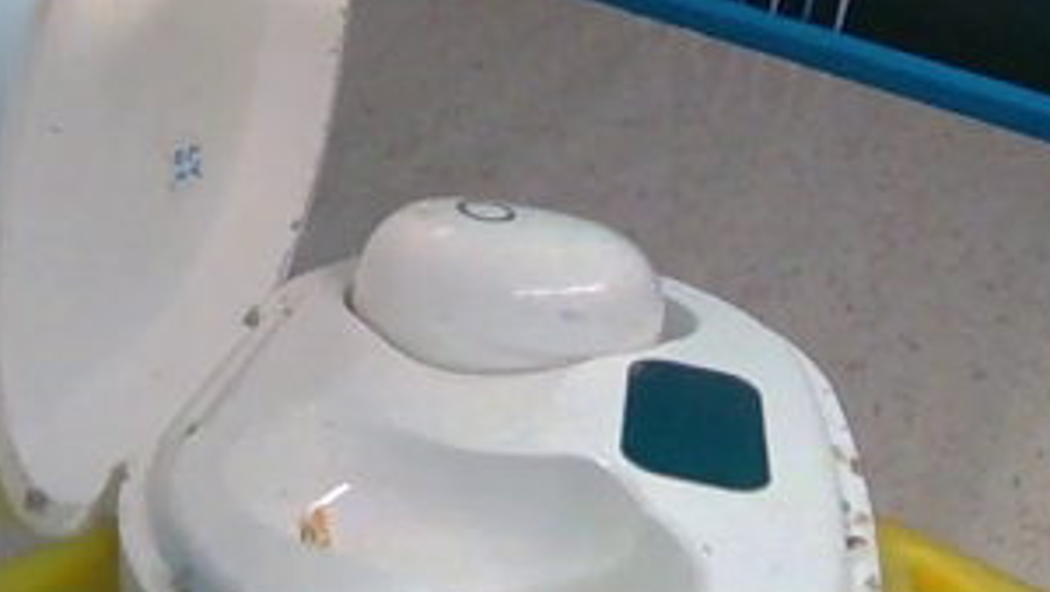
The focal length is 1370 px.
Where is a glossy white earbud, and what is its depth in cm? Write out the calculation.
Position in the image: (470, 285)
Edge pixels: (355, 287), (659, 287)
Span in pixels = 659 - 355 = 304 px
Physical span: about 2.0 cm
Depth = focal length * physical span / span in pixels = 1370 * 2.0 / 304 = 9.0 cm
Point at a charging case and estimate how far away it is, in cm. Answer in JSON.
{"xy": [502, 562], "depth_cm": 6.5}
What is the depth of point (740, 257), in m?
0.505
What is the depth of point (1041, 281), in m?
0.512
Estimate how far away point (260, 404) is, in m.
0.074
